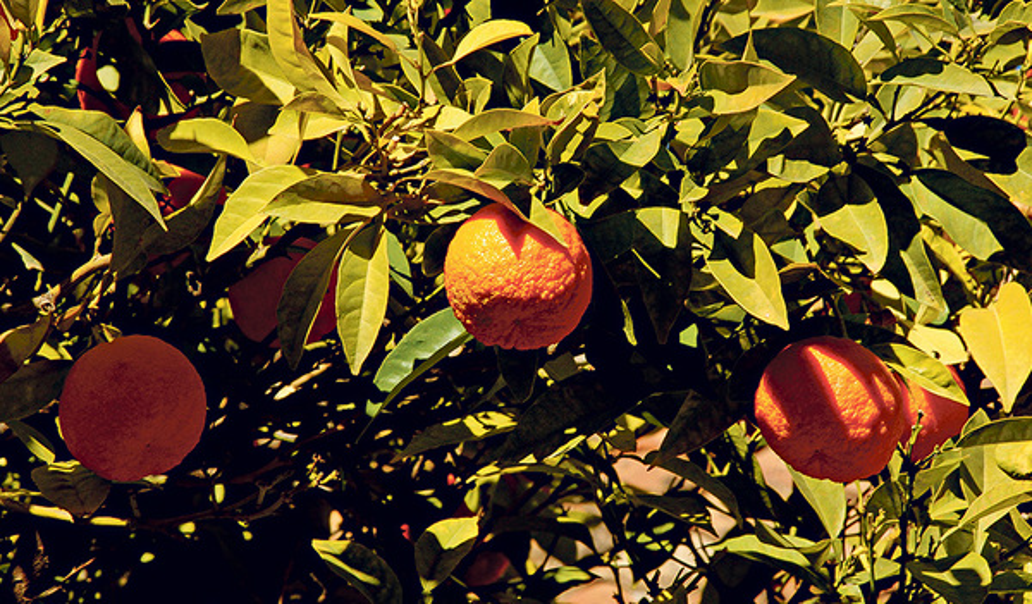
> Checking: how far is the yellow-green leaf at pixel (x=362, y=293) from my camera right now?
66.6cm.
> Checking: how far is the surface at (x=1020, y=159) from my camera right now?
69.8cm.
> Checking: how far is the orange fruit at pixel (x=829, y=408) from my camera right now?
70.7cm.
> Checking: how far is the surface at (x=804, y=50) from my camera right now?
68.5cm.
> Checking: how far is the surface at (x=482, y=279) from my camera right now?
64.3cm.
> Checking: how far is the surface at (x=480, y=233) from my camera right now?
64.7cm.
